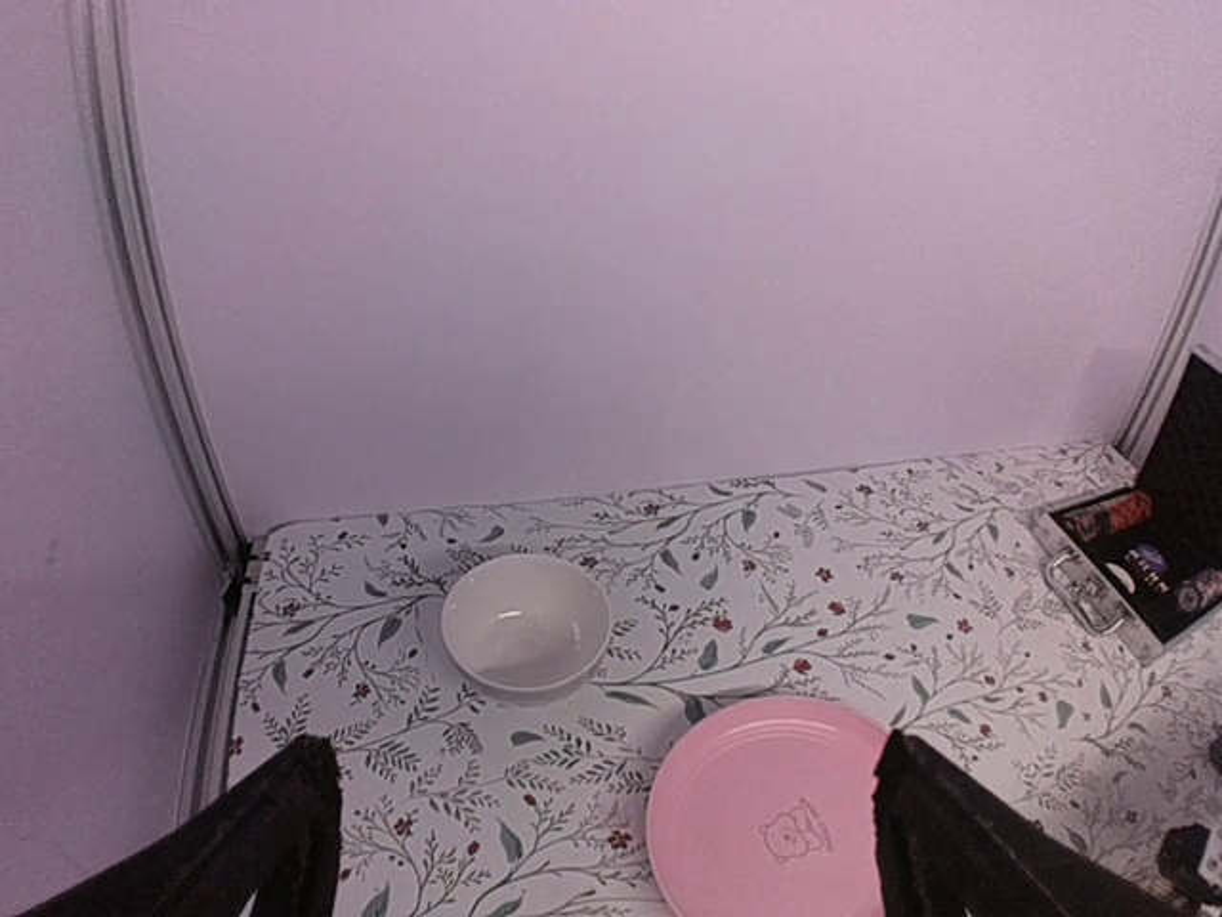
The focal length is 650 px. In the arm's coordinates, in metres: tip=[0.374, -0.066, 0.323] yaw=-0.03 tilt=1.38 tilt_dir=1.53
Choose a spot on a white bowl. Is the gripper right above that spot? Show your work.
White bowl: pixel (524, 619)
Going straight down, the gripper lands: below the image
Error right in the image ≈ -0.044 m
Error up in the image ≈ 0.259 m
Image right, in the arm's axes = (cos(yaw), sin(yaw)) = (cos(-0.03), sin(-0.03)) = (1.000, -0.030)
Image up, in the arm's axes = (-sin(yaw), cos(yaw)) = (0.030, 1.000)
Move = error right · image right + error up · image up = -0.044 · (1.000, -0.030) + 0.259 · (0.030, 1.000) = (-0.036, 0.260) m
Goal = tip + move = (0.374, -0.066) + (-0.036, 0.260) = (0.338, 0.194) m
Distance to move = √((-0.036)² + 0.260²) = 0.262 m
Lined up (within 0.02 m)? 0.262 ≥ 0.02, so no
